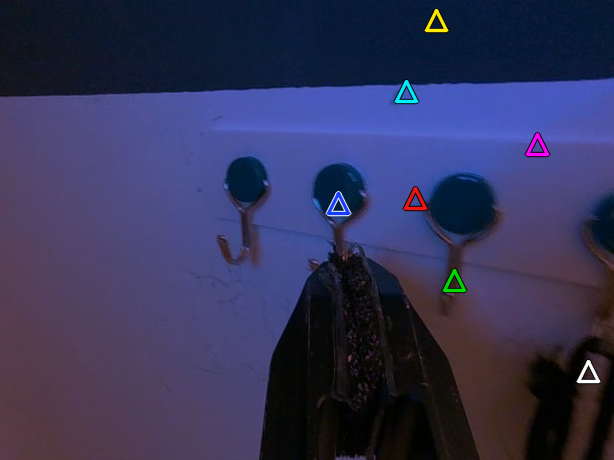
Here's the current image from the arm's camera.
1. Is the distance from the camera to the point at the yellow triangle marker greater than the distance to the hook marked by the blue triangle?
No.
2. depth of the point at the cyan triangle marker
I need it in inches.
~4.9 inches.
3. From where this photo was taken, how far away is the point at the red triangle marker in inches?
~4.9 inches.
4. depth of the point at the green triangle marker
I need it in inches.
~4.9 inches.
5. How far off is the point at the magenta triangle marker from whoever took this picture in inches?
~4.1 inches.
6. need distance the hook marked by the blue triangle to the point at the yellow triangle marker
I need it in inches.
~2.5 inches.
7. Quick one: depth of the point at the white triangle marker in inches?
~4.3 inches.
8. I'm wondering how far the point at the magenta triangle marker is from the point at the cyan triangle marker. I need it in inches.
~1.6 inches.
